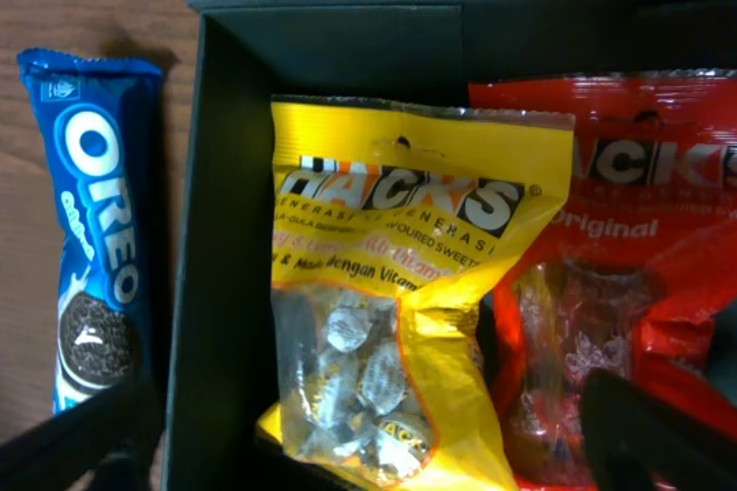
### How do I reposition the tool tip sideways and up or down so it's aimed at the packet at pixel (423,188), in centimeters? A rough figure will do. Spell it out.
two centimetres right and three centimetres up

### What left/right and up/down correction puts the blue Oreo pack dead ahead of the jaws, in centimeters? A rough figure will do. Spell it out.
twelve centimetres left and five centimetres up

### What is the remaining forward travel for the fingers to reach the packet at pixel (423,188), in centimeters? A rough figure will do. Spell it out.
seven centimetres

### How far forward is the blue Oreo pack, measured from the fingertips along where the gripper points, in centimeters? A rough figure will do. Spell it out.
thirteen centimetres

